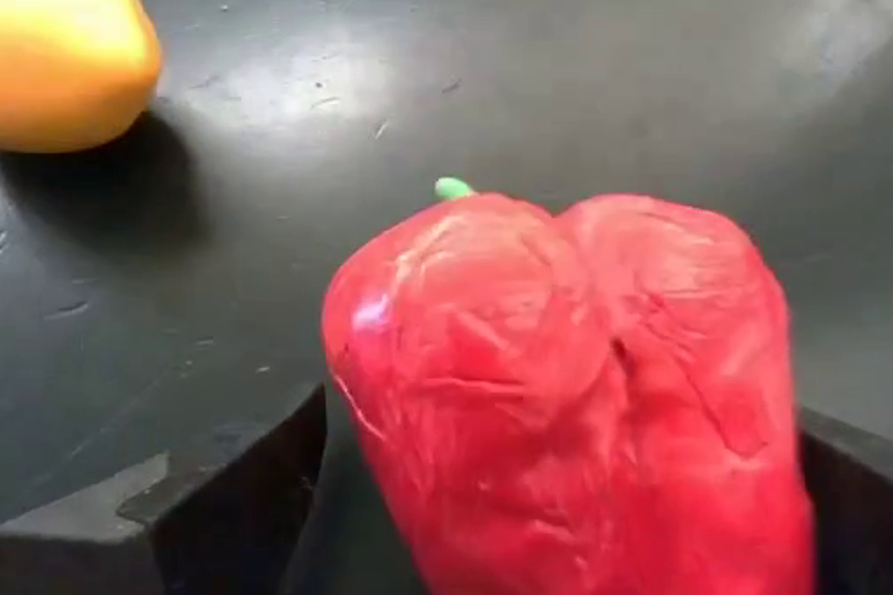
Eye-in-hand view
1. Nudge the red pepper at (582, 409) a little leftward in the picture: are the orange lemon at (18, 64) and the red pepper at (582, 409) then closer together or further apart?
closer together
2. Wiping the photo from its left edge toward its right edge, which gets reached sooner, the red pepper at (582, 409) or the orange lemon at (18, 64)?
the orange lemon
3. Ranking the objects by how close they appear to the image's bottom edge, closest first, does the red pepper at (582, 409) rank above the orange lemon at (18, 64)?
yes
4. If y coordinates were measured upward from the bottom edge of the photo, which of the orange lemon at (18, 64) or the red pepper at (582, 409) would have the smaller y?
the red pepper
